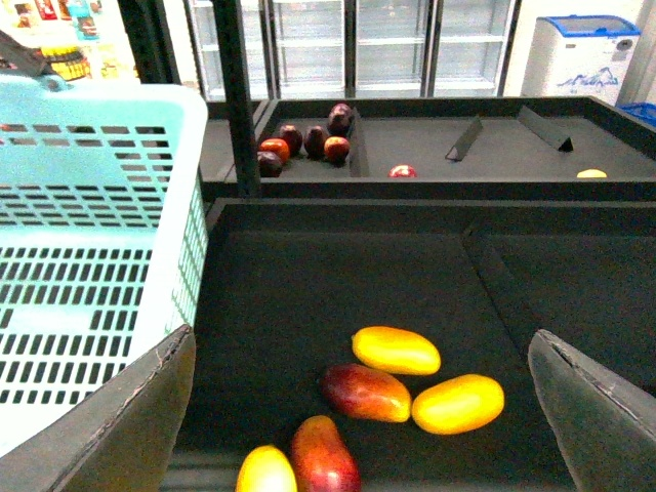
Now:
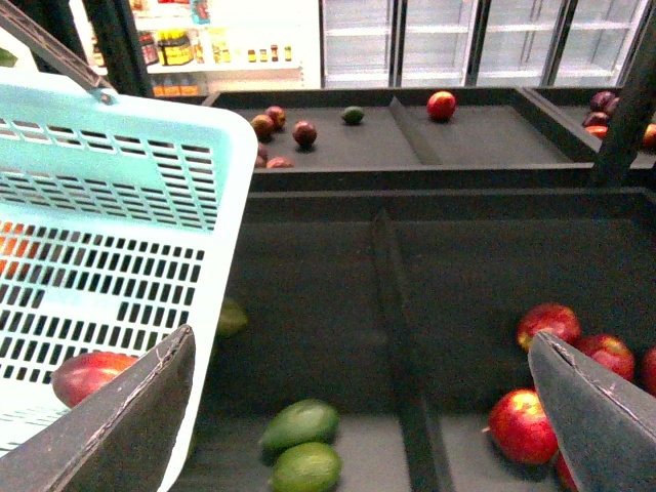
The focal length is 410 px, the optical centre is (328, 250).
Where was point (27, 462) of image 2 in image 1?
on the gripper
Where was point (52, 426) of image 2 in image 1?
on the gripper
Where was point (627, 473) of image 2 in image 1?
on the gripper
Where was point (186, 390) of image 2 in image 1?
on the gripper
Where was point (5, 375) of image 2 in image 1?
out of view
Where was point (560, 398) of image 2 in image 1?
on the gripper
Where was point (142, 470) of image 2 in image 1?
on the gripper
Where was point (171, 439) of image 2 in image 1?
on the gripper
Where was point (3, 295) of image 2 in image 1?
out of view
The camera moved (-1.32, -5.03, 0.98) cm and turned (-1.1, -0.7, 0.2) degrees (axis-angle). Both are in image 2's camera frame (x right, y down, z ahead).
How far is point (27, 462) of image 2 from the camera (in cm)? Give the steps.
Match in image 1: it moves with the camera, so can't triangulate
Depth by eye ≈ 6.0 cm
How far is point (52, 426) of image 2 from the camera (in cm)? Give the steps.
Match in image 1: it moves with the camera, so can't triangulate
Depth by eye ≈ 6.7 cm
